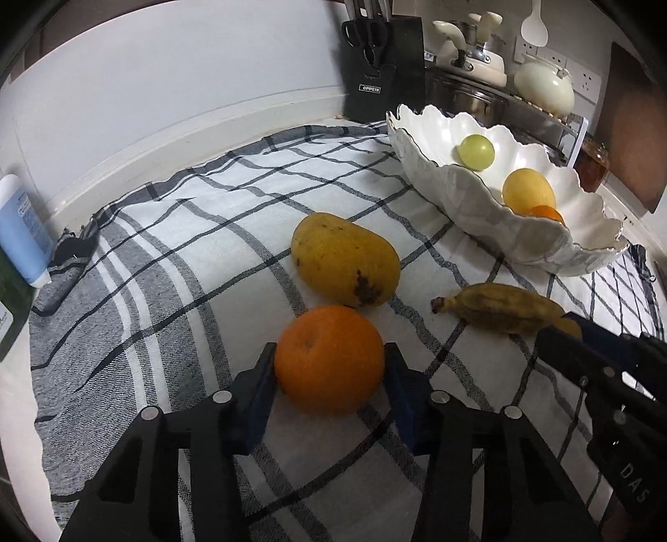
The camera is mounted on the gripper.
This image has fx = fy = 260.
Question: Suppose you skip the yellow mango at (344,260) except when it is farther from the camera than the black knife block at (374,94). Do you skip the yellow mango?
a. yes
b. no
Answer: a

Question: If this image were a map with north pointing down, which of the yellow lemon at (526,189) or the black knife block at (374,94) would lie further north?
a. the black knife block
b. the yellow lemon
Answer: b

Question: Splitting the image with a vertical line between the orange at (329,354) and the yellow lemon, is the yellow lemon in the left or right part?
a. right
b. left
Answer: a

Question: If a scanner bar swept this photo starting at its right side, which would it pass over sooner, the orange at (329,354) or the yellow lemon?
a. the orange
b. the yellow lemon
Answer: b

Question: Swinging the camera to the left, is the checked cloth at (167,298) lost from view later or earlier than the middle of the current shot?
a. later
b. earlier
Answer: a

